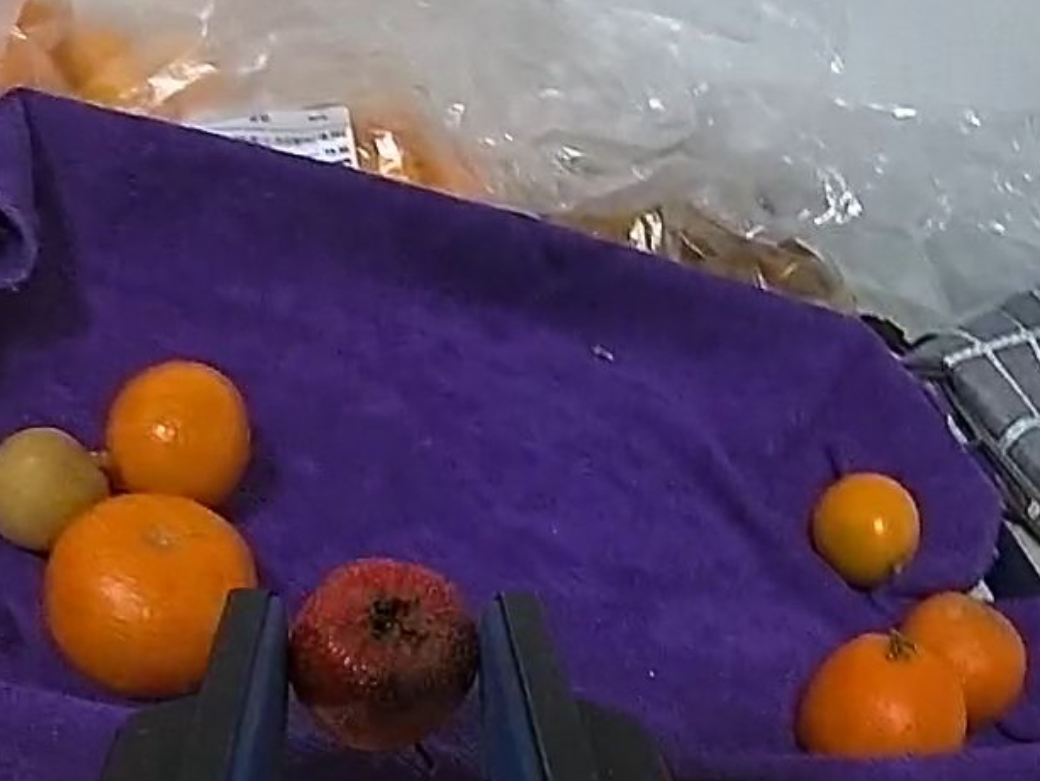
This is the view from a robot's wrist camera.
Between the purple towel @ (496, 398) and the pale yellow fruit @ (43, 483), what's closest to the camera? The pale yellow fruit
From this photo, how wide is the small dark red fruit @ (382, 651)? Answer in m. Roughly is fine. ~0.02 m
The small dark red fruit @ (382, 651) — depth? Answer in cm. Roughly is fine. ~12 cm
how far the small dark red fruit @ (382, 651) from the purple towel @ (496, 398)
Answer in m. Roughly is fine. ~0.20 m
